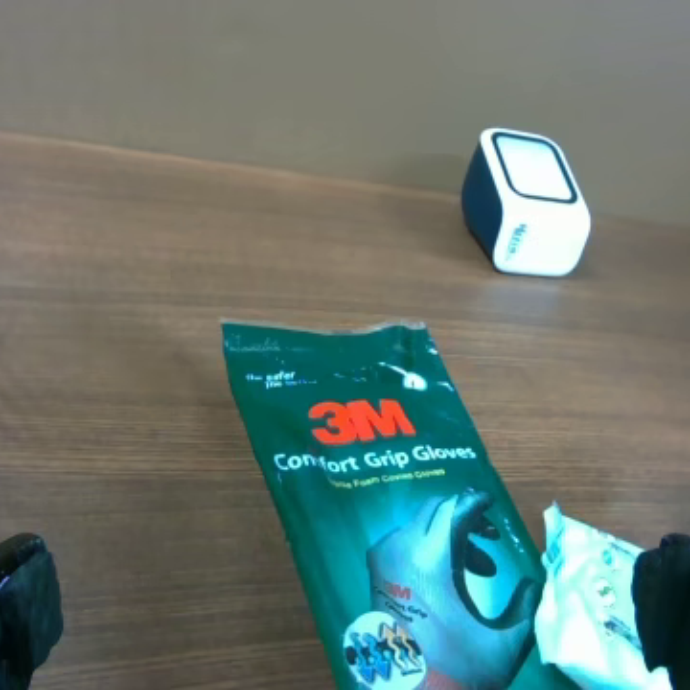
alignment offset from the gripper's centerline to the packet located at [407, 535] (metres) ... 0.024 to the right; 0.129 down
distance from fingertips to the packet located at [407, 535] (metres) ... 0.196
